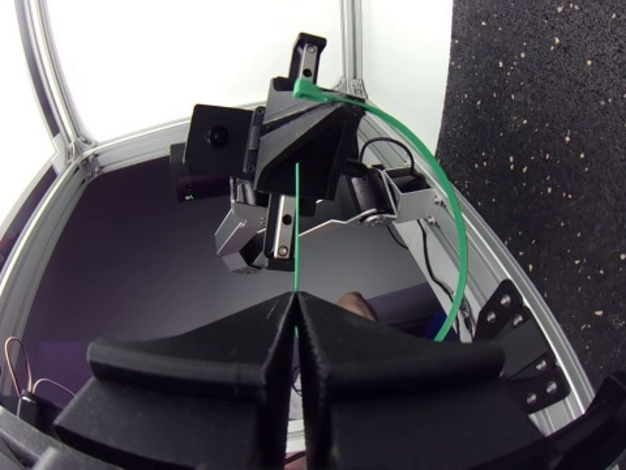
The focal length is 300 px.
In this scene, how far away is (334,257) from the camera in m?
1.608

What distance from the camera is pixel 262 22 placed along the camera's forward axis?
0.543 meters

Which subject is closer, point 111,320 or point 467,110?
point 467,110

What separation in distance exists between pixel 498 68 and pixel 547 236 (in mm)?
186

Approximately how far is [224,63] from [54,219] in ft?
1.751

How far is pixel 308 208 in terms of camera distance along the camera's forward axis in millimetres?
191

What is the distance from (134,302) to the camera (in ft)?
4.548

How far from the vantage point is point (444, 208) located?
397 mm

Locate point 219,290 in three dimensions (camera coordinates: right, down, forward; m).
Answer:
(-0.478, 0.290, 1.460)

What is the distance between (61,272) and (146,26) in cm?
176.2

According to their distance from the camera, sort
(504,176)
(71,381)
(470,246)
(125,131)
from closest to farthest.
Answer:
(504,176)
(470,246)
(125,131)
(71,381)

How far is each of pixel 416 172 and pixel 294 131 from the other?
1.148ft

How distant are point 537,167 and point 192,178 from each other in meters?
0.335

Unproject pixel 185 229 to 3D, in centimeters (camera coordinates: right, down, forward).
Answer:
(-77.2, -3.0, 168.8)

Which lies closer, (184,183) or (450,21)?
(184,183)

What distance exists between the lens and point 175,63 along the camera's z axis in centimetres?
55.5

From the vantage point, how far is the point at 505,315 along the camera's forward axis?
28.0 centimetres

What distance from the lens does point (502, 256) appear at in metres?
0.300

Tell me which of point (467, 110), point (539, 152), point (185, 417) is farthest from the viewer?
point (467, 110)

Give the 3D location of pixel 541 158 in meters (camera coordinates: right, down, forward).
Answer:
(0.229, -0.072, 0.222)

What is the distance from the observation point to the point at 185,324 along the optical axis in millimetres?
1338

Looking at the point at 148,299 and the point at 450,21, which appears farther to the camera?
the point at 148,299

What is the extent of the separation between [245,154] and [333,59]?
1.961ft
